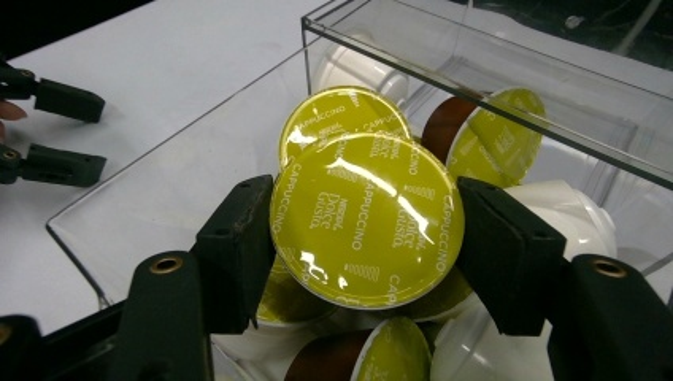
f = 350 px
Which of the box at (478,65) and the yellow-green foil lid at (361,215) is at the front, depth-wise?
the yellow-green foil lid
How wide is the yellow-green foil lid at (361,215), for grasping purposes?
about 4.5 centimetres
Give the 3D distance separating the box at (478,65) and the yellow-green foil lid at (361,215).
about 11.0 centimetres
